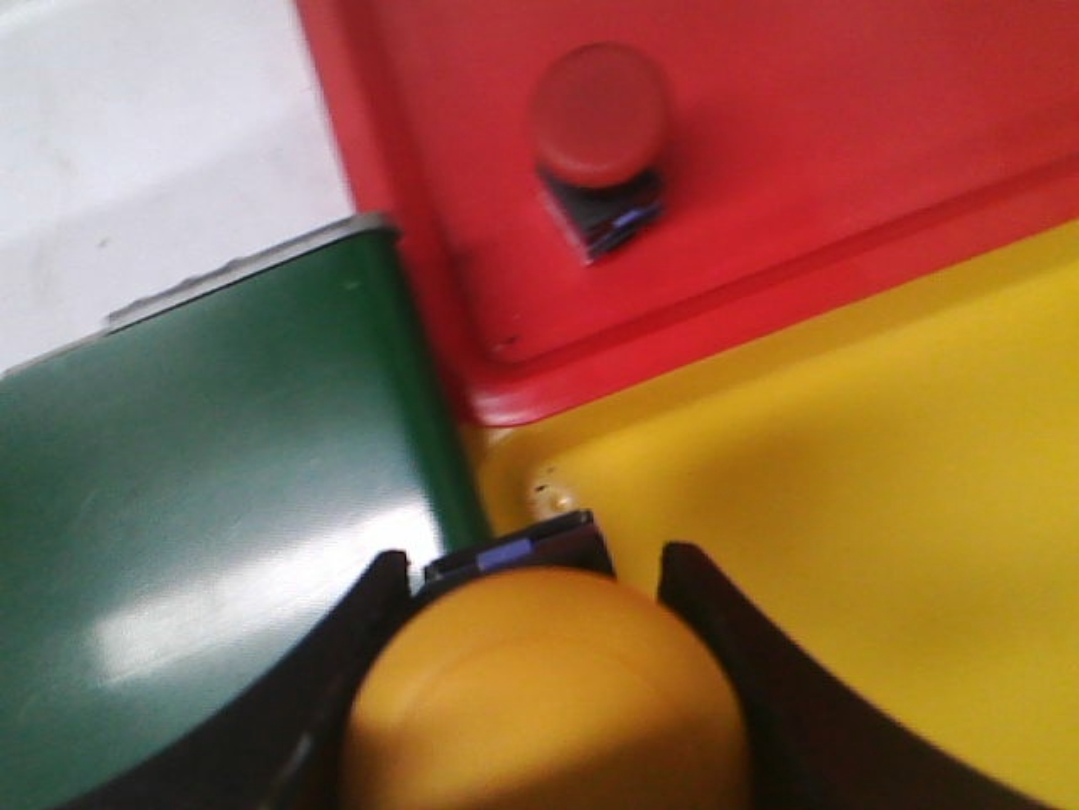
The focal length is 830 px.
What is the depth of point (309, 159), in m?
0.309
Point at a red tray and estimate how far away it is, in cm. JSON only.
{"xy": [864, 144], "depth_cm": 29.4}
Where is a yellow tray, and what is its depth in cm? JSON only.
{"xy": [870, 463], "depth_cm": 28.0}
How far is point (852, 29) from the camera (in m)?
0.300
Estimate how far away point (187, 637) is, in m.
0.219
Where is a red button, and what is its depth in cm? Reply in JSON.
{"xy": [601, 110], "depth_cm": 22.2}
